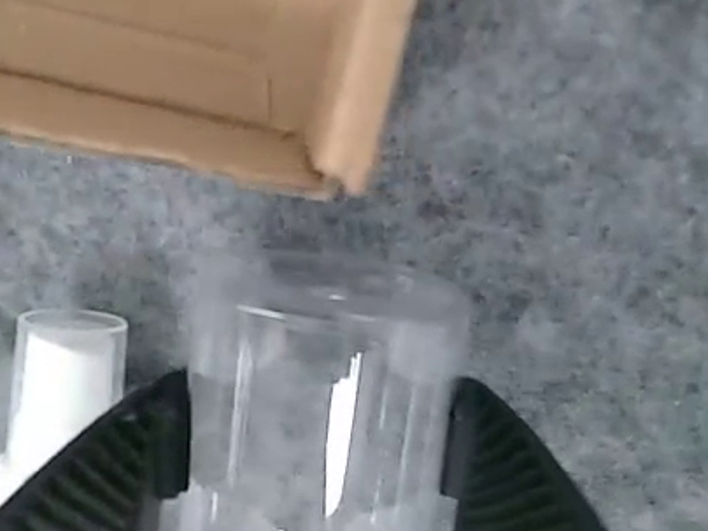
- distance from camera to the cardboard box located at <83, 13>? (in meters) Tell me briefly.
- In this image, the depth of the cardboard box located at <83, 13> is roughly 0.132 meters.
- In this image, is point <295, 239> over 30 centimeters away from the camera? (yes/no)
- No
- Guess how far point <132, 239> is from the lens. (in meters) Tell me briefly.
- In this image, the depth of point <132, 239> is roughly 0.143 meters.
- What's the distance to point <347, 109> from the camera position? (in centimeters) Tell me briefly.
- Along the camera's viewing axis, point <347, 109> is 7.6 centimeters out.
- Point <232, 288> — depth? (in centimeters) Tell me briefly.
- In camera coordinates, point <232, 288> has a depth of 14.3 centimeters.
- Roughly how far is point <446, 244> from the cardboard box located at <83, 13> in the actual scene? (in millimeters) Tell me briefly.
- The 3D distance between point <446, 244> and the cardboard box located at <83, 13> comes to 74 millimeters.
